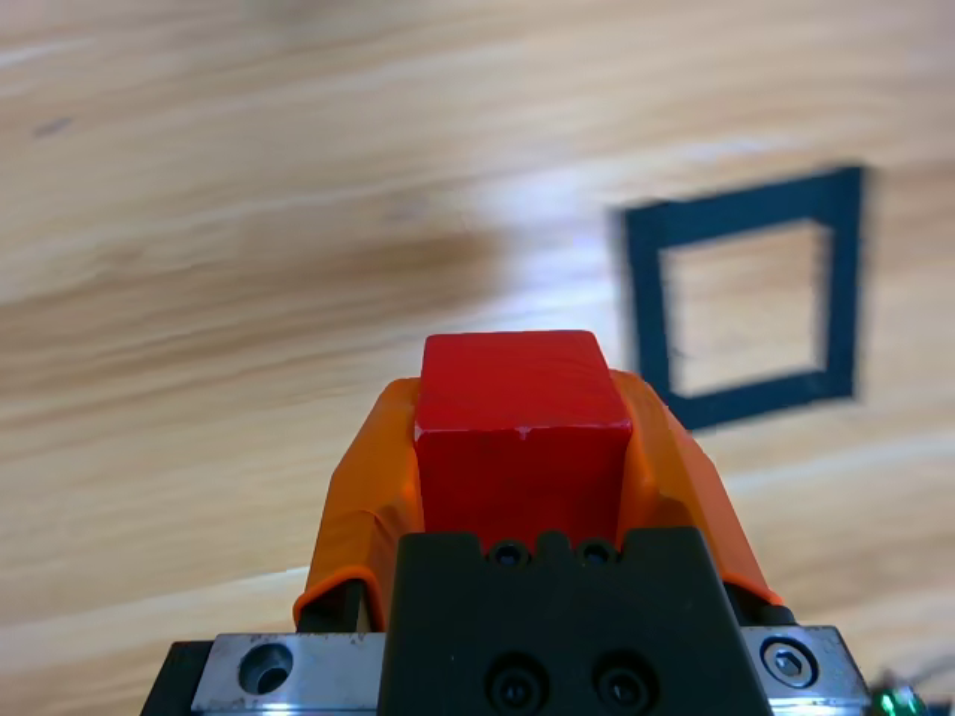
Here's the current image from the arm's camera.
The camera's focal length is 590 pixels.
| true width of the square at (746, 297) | 9 centimeters |
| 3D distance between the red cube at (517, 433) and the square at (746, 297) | 17 centimeters |
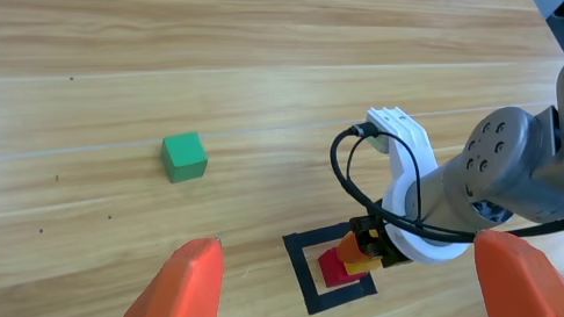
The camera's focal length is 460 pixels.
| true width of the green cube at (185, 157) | 5 centimeters |
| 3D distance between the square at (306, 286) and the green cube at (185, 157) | 21 centimeters |
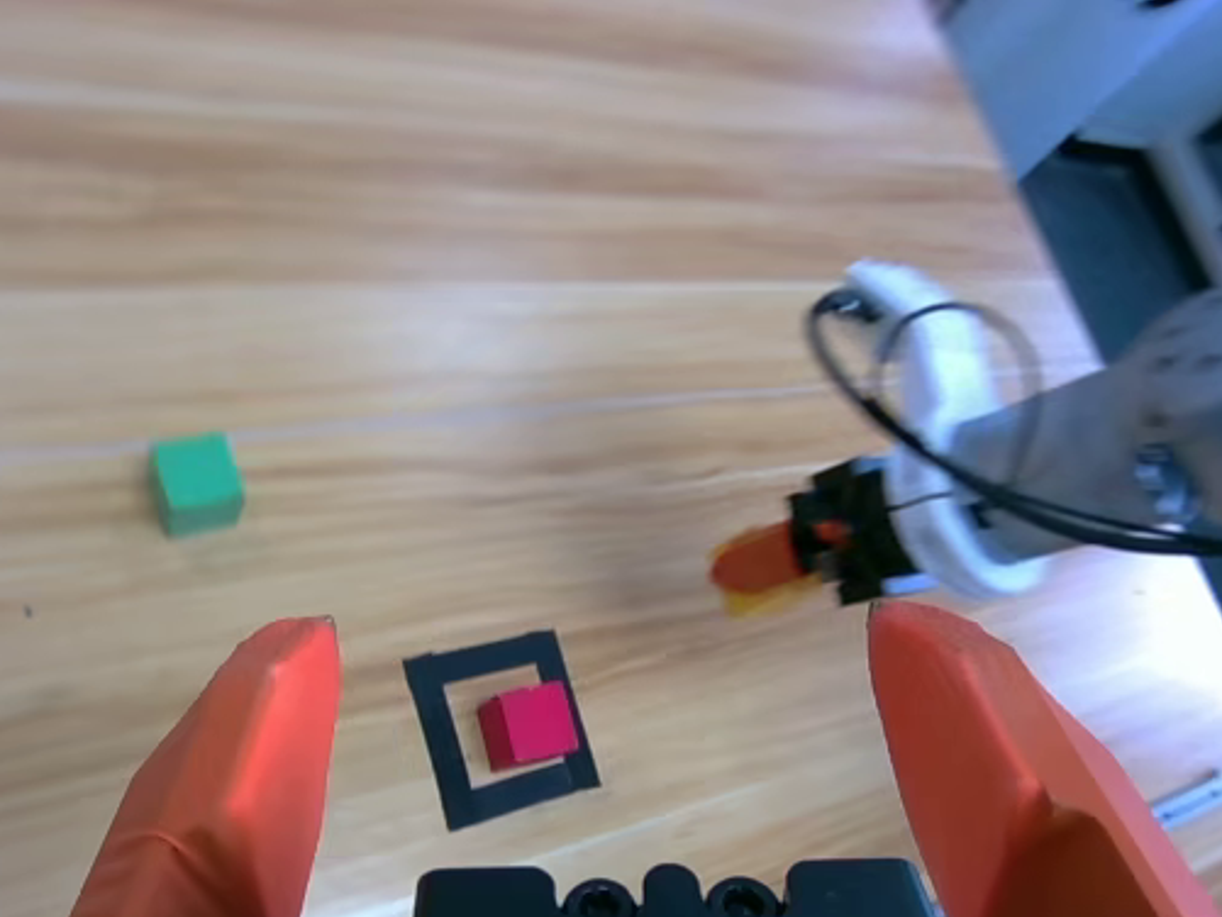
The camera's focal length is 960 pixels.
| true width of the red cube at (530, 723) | 5 centimeters |
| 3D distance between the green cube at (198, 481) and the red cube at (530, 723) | 22 centimeters |
